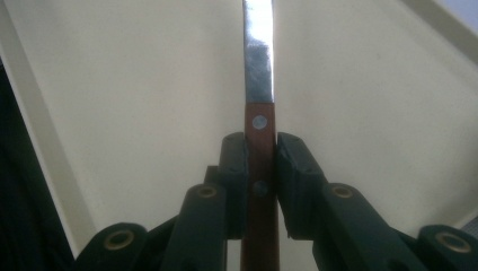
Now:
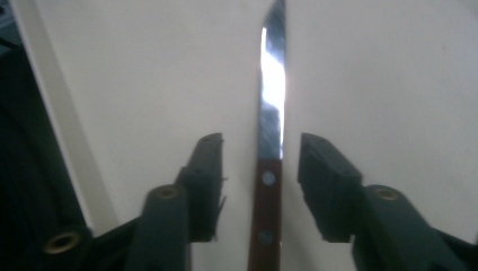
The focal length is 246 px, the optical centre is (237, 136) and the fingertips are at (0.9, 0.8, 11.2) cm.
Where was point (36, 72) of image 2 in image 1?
[14, 89]
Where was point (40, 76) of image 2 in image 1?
[17, 93]
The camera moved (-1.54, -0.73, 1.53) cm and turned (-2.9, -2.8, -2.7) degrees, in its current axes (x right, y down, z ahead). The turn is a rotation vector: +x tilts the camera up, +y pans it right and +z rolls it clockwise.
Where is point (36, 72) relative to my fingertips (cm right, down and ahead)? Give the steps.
Match in image 1: (14, 89)
Lens distortion: small
Corrected for the turn = (14, 89) rotated by (2.9, 2.8, 2.7) degrees = (35, 68)
Parallax in y = 68 - 72 = -4 px, too small to triangulate
Depth by eye: about 14.9 cm
Right of the camera: about -12.4 cm
Down from the camera: about -3.9 cm
Offset = (right, down, depth) - fingertips = (-12.4, -3.9, 14.9) - (0.9, 0.8, 11.2) = (-13.3, -4.7, 3.7) cm
Between the fingers? no
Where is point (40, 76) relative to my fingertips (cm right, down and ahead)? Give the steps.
Match in image 1: (17, 93)
Lens distortion: small
Corrected for the turn = (17, 93) rotated by (2.9, 2.8, 2.7) degrees = (38, 72)
Parallax in y = 72 - 76 = -4 px, too small to triangulate
Depth by eye: about 14.8 cm
Right of the camera: about -12.1 cm
Down from the camera: about -3.7 cm
Offset = (right, down, depth) - fingertips = (-12.1, -3.7, 14.8) - (0.9, 0.8, 11.2) = (-13.0, -4.5, 3.6) cm
Between the fingers? no
